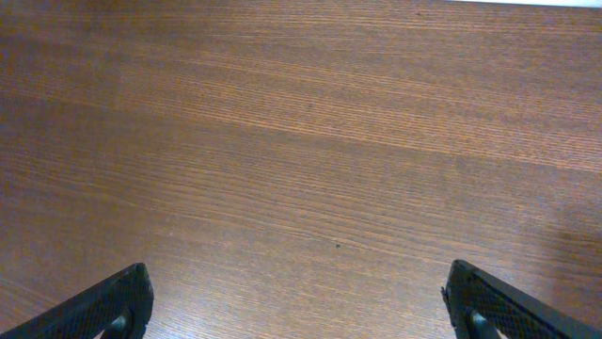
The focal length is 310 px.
If I'm looking through this camera, how far away is the spot at pixel column 515, row 65, in millimetres? Tell me briefly.
Looks like 289 mm.
Along the viewing direction, how far away is the spot at pixel column 376, row 125, in millimetres? Tell me briefly.
305 mm from the camera.
Distance, the spot at pixel column 376, row 125 to the spot at pixel column 517, row 164, in millimetres? Tell me briefly.
Estimated: 135 mm.
So how far away from us is the spot at pixel column 131, row 37 in this picture, in millimetres? Tell me briefly.
Approximately 356 mm.
Could you estimate how far the spot at pixel column 285, row 76 is from the camera, in millimetres? Tell me briefly.
324 mm, roughly.
depth of the spot at pixel column 290, row 24
Answer in millimetres. Tell me briefly.
About 327 mm.
The spot at pixel column 418, row 170 is less than 170 mm from camera, true? (Y/N)
N.
In three-dimensional space, how far apart are the spot at pixel column 131, row 37 and the spot at pixel column 515, row 65, in millimetres? Tell me briefly.
Estimated: 415 mm.
